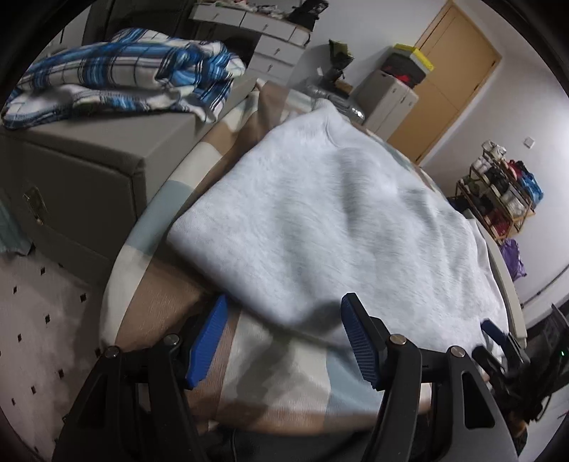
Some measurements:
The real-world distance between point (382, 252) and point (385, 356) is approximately 88 millimetres.
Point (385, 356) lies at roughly 64 millimetres from the camera.
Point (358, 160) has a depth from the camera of 188 millimetres.
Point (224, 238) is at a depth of 99 millimetres.
